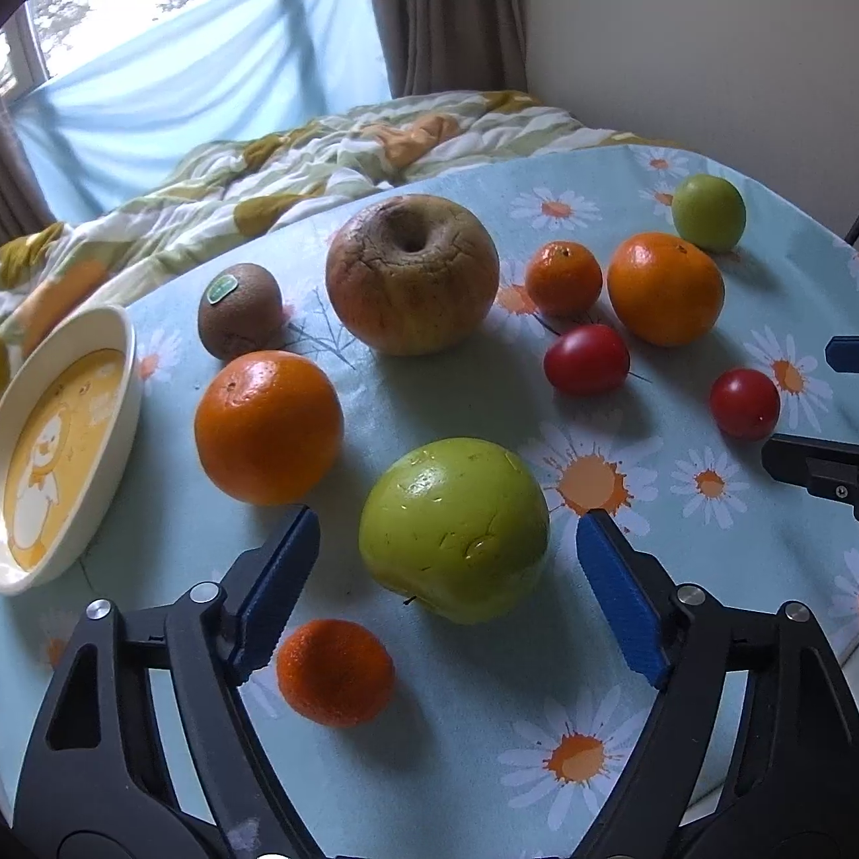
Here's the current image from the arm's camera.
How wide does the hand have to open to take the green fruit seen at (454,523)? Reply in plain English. The real width of the green fruit seen at (454,523) is roughly 5.0 cm.
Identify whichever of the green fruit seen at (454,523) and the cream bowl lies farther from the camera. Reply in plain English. Ranking the green fruit seen at (454,523) and the cream bowl by depth, the farther comes out as the cream bowl.
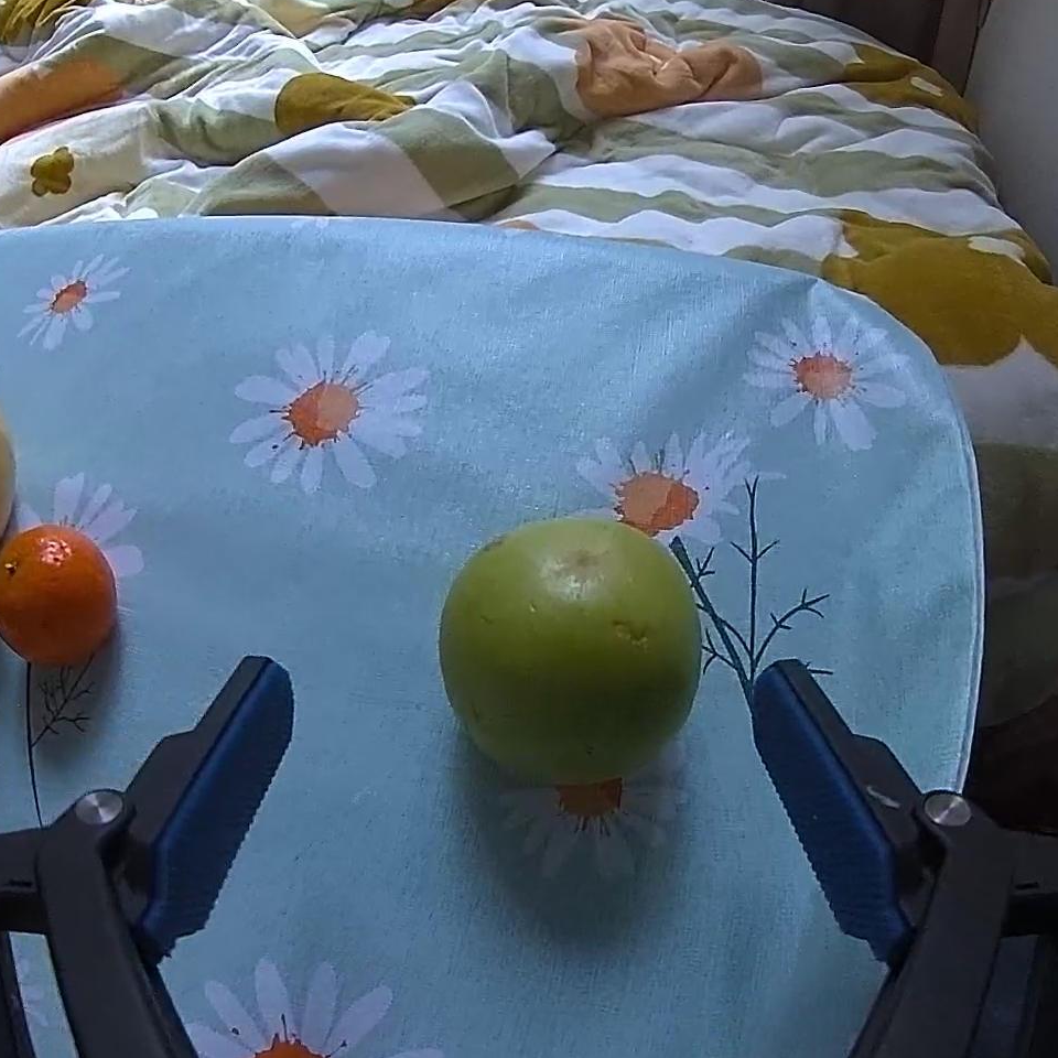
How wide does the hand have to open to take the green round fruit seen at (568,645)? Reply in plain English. The real width of the green round fruit seen at (568,645) is roughly 4.9 cm.
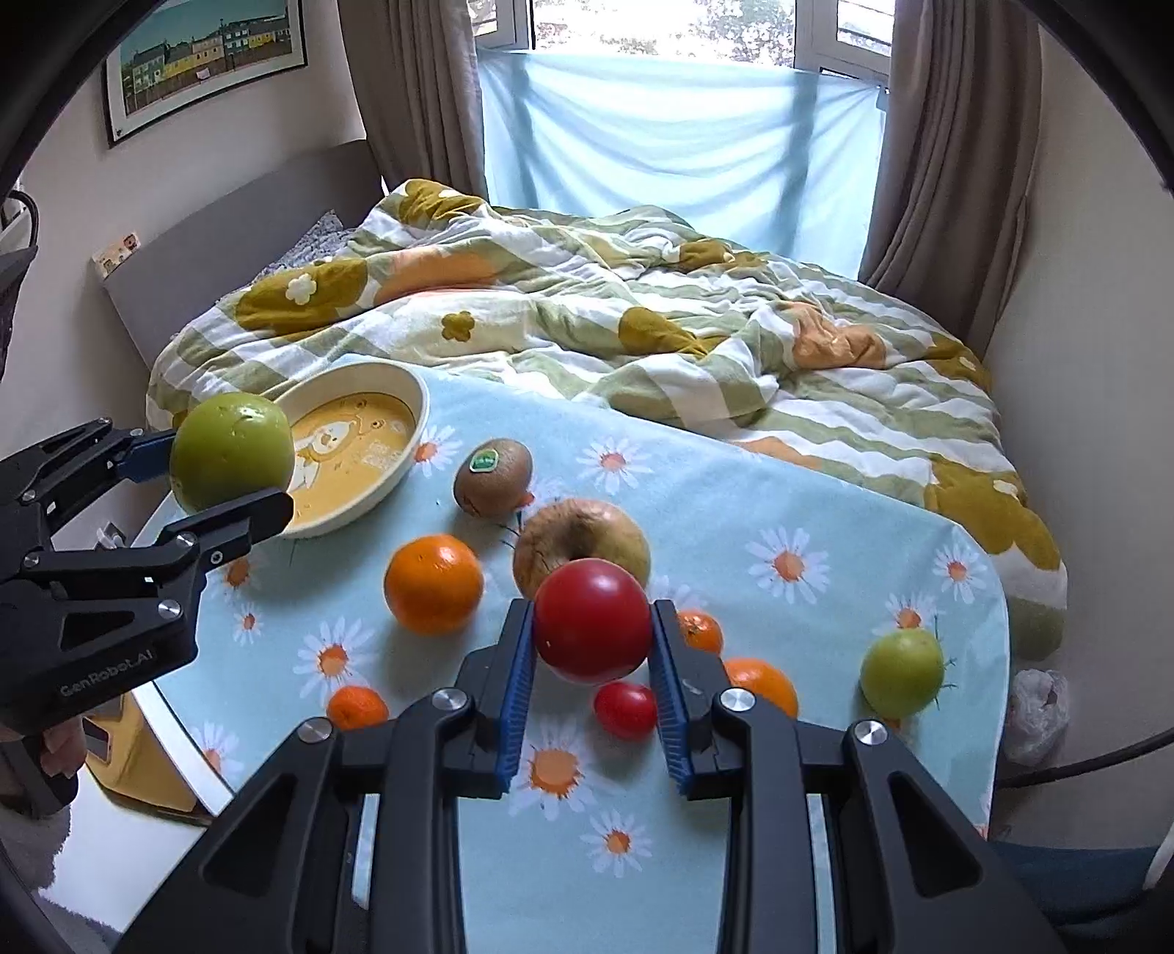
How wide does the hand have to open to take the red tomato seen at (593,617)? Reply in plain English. The real width of the red tomato seen at (593,617) is roughly 2.9 cm.
